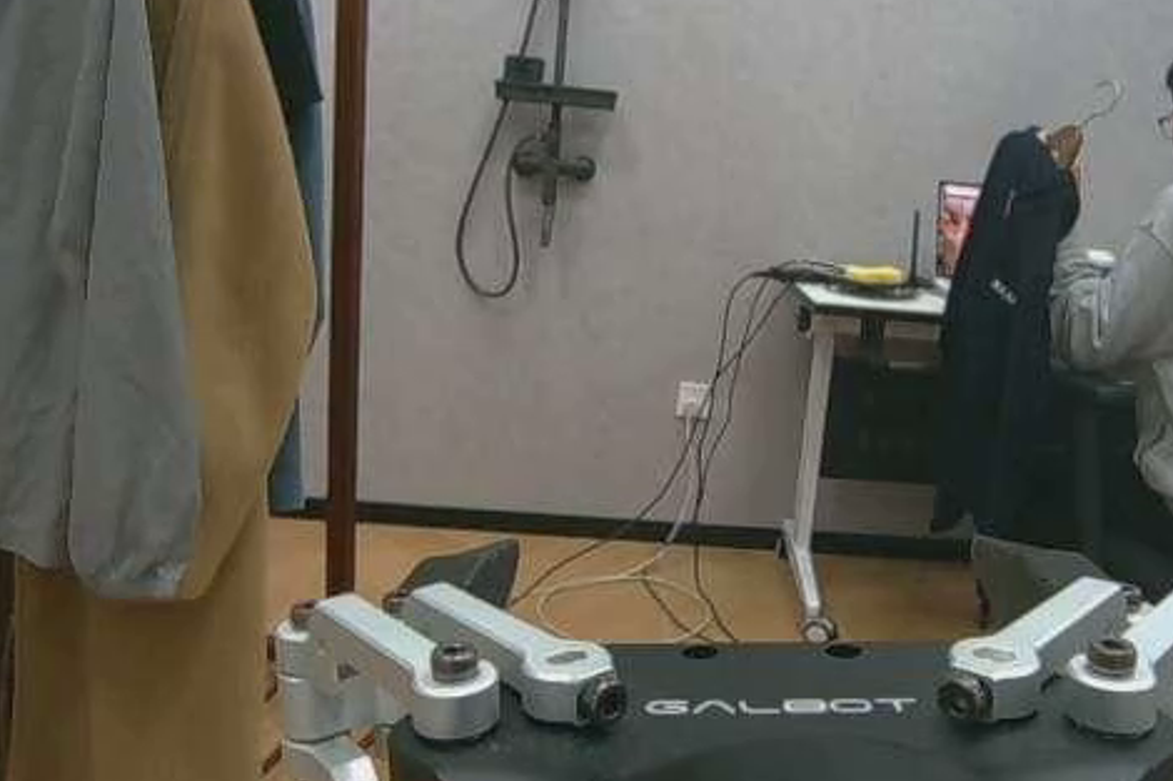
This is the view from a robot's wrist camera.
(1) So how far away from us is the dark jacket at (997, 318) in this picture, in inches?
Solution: 64.4 inches
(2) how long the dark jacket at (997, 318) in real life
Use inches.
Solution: 25.9 inches
